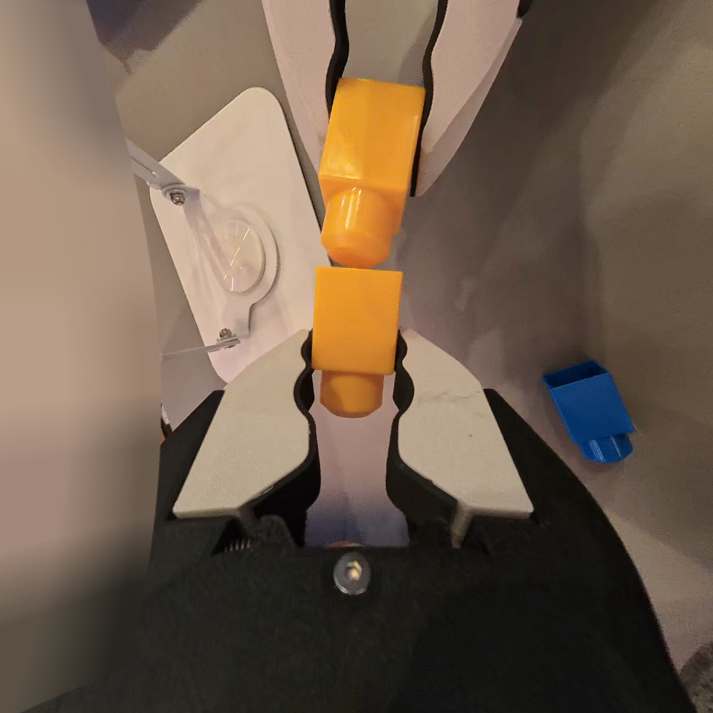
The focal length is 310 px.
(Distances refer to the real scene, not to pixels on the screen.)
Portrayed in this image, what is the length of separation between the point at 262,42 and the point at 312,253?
0.159 metres

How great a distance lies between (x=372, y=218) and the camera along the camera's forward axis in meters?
0.107

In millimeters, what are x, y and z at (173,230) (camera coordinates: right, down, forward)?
(-182, -125, 309)

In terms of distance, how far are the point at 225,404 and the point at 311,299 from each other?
192 millimetres

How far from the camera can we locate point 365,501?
0.298m

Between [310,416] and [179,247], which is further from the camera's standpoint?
[179,247]

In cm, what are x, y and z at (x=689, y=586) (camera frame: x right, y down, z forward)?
(22.4, 15.5, 21.0)

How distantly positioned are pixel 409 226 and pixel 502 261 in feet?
0.230

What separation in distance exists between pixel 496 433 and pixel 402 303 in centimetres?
17.4

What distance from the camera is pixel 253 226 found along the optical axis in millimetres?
267

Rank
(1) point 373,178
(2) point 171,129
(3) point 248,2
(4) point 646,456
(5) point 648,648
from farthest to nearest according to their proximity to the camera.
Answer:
(2) point 171,129
(3) point 248,2
(4) point 646,456
(1) point 373,178
(5) point 648,648

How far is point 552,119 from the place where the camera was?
0.182m

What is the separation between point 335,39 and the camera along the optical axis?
3.94 inches

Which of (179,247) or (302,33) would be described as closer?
(302,33)

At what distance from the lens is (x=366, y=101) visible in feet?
0.352

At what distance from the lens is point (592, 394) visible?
0.591 feet

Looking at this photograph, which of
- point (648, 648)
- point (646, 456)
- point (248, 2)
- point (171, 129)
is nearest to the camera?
point (648, 648)

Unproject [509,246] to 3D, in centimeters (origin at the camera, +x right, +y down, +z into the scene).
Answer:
(10.1, -7.3, 20.6)

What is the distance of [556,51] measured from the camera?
0.574ft

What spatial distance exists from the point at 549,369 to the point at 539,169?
127 mm

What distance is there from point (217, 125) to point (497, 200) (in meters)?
0.238

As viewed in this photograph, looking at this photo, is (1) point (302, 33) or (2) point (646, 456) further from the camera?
(2) point (646, 456)

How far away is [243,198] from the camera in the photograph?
0.886 ft
